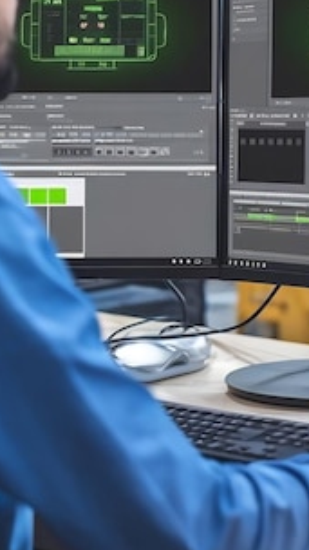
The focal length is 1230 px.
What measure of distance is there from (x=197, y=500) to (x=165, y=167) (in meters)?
0.77

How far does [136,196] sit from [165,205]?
39 mm

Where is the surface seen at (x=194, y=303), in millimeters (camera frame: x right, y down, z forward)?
(77, 54, 2388)

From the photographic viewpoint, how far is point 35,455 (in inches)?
31.9

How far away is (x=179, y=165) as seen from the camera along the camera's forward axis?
1.57 meters

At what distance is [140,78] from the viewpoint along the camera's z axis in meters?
1.56

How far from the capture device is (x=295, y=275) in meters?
1.51

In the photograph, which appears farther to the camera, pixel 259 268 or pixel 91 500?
pixel 259 268

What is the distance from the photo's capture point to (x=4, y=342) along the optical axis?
0.80 meters

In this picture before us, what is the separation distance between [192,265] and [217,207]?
81mm

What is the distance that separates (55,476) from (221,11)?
88 cm

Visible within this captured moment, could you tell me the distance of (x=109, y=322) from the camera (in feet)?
6.39

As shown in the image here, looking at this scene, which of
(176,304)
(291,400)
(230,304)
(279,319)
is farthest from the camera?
(230,304)

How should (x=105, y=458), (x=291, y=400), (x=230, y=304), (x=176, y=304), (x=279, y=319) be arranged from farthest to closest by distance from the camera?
(x=230, y=304)
(x=279, y=319)
(x=176, y=304)
(x=291, y=400)
(x=105, y=458)

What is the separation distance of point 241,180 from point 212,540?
75cm

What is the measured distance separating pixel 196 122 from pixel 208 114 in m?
0.02

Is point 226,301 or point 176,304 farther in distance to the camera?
point 226,301

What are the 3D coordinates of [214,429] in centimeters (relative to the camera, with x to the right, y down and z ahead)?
(6, 15, 124)

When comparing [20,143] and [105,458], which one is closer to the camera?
[105,458]

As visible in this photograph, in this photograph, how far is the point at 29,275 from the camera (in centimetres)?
82

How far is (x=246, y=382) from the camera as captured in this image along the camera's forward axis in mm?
1518

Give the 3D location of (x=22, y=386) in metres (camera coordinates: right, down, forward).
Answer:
(-0.08, 0.07, 0.80)

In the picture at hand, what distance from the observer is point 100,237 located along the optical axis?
1.59 metres
